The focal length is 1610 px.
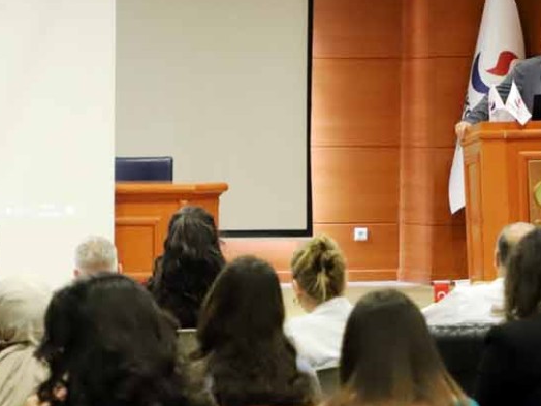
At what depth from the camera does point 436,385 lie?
126 inches

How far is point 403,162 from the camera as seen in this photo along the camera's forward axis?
12.9 m

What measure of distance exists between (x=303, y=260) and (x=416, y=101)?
24.9ft

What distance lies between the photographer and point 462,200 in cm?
1235

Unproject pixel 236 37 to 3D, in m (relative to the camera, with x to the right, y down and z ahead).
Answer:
(-0.26, -1.26, 12.41)

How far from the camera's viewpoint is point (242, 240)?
12463 mm

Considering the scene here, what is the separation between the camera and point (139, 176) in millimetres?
10619

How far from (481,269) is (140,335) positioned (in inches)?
272

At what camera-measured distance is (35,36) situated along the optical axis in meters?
10.1

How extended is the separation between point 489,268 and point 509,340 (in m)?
5.57

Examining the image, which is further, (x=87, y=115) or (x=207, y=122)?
(x=207, y=122)

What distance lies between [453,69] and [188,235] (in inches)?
287

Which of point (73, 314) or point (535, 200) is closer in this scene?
point (73, 314)

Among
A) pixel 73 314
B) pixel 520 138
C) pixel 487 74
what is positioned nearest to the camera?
pixel 73 314

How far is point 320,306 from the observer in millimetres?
5268

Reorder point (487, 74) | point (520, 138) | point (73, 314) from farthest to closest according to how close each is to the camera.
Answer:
point (487, 74), point (520, 138), point (73, 314)

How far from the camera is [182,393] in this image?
3.24m

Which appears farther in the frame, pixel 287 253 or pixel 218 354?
pixel 287 253

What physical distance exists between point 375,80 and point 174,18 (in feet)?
5.68

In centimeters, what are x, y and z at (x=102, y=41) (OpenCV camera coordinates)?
(-107, -103, 1027)

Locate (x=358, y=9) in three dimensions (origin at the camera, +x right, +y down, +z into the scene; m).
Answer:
(0.69, -1.52, 12.87)

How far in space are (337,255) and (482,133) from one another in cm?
441

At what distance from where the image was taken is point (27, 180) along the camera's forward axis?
10.1 metres
